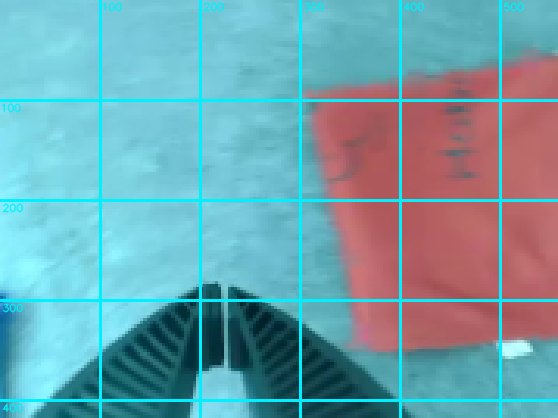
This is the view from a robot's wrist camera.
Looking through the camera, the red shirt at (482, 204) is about 0.299m away.
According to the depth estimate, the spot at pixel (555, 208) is 0.303m from the camera.
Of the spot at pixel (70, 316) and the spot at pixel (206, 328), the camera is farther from the spot at pixel (70, 316).
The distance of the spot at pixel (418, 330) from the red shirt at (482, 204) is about 0.077m.
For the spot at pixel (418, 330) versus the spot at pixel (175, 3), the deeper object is the spot at pixel (175, 3).
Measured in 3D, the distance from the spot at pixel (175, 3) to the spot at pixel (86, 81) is 0.075m.
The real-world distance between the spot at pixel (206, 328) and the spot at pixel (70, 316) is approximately 0.218m.
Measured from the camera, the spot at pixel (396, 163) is 0.303m away.
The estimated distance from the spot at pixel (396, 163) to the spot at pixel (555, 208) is 0.089m.
